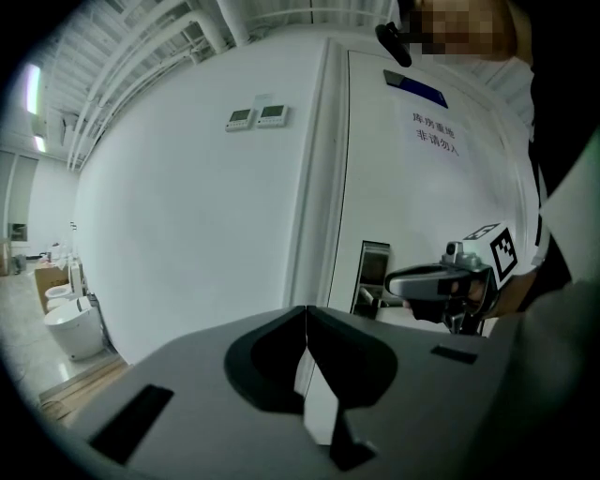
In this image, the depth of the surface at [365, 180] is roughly 13 in.
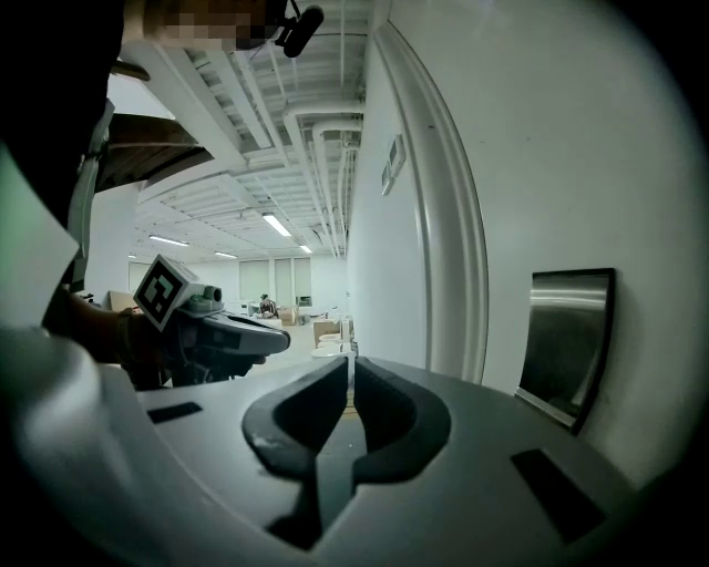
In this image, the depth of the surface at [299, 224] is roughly 126 in.
